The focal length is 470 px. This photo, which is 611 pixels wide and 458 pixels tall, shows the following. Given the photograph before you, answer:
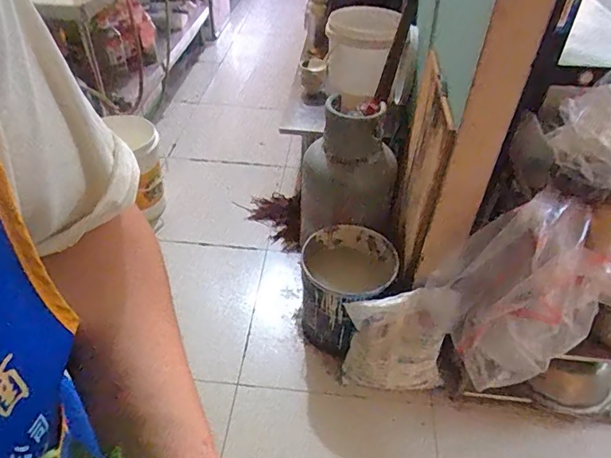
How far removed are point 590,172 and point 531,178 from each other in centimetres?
18.0

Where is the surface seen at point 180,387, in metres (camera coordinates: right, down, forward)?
(-0.086, 0.110, 0.327)

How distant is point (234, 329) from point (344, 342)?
16.44 inches

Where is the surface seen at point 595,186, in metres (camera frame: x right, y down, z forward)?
(0.637, -0.093, 1.037)

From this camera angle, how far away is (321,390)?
1489 millimetres

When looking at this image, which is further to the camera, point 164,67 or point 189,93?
point 189,93

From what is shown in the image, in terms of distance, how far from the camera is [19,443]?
0.29 meters

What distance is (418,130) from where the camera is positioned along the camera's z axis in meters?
1.33

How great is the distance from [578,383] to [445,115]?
2.813 feet

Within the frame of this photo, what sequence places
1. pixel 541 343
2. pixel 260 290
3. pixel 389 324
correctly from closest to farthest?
pixel 541 343 → pixel 389 324 → pixel 260 290

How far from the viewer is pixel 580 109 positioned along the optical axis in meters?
0.98

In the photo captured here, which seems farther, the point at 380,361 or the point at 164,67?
the point at 164,67

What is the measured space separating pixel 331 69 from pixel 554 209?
42.70 inches

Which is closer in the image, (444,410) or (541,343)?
(541,343)

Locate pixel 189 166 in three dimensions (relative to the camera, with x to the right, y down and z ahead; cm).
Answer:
(-55.6, -30.0, 226.9)

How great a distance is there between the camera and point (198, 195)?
2.16 meters

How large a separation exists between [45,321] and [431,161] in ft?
3.61

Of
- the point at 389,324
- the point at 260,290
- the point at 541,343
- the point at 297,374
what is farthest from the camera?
the point at 260,290

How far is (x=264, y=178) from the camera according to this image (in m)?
2.13

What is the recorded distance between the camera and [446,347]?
1236mm

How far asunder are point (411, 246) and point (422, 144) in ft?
0.95

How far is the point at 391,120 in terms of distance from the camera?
1518 mm

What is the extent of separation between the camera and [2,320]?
0.851 ft
